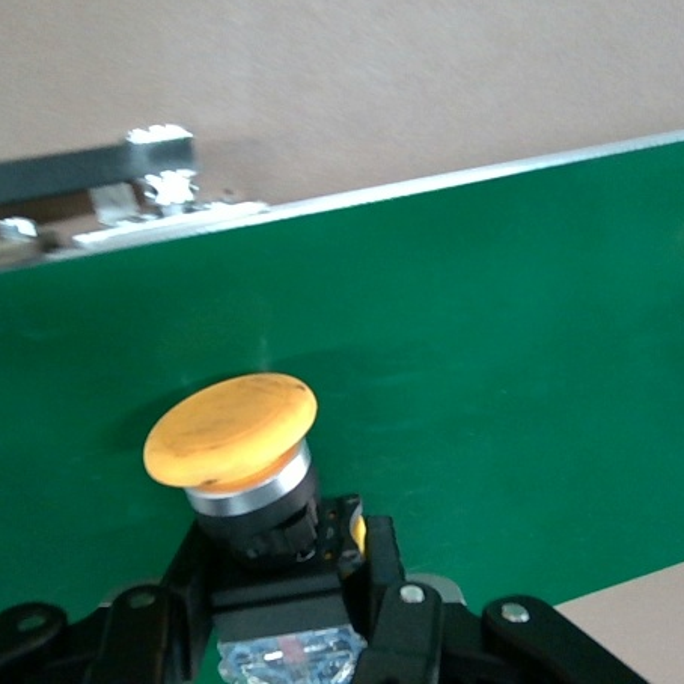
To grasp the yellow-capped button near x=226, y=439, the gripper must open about 4.0 centimeters.
